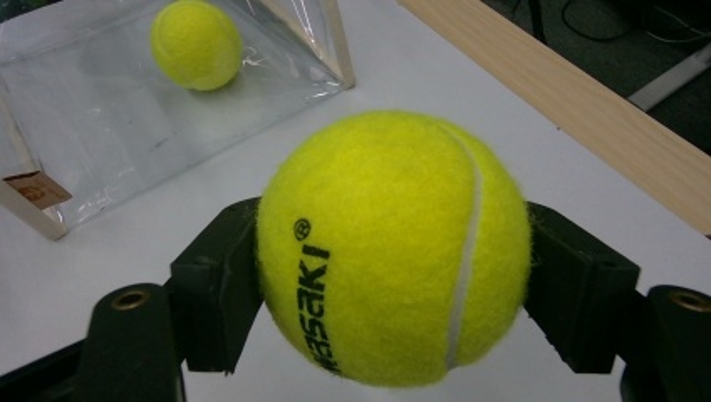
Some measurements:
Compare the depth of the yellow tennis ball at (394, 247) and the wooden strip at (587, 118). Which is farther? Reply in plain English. Between the yellow tennis ball at (394, 247) and the wooden strip at (587, 118), the object deeper in the scene is the wooden strip.
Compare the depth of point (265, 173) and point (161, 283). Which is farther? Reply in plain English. Between point (265, 173) and point (161, 283), the object deeper in the scene is point (265, 173).
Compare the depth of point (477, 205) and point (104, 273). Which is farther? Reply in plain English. Between point (477, 205) and point (104, 273), the object deeper in the scene is point (104, 273).
